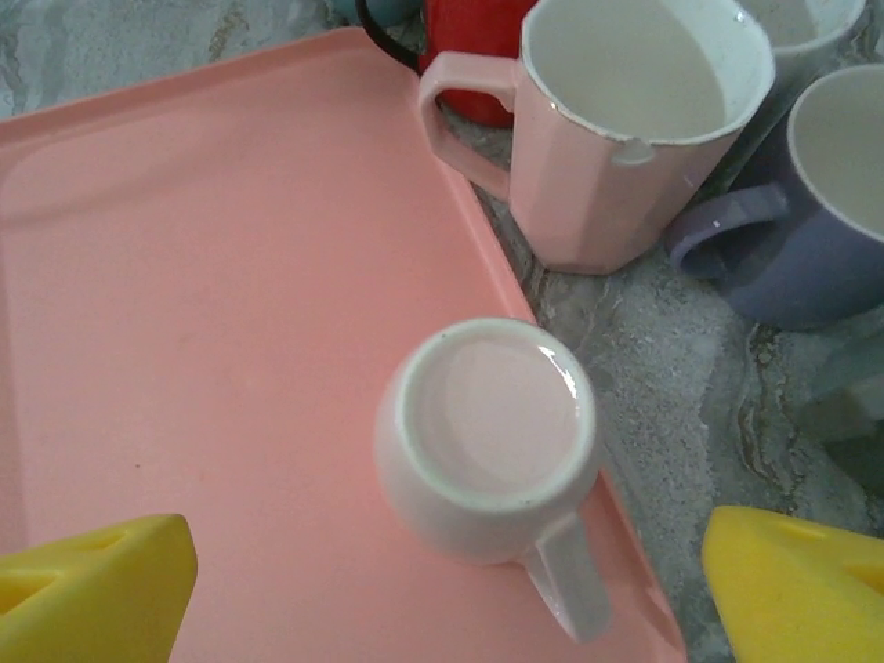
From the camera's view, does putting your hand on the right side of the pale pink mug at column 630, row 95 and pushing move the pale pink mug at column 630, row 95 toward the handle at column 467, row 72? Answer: yes
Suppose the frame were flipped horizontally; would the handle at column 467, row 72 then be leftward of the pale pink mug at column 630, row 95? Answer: no
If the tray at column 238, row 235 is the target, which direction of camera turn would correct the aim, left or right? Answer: left
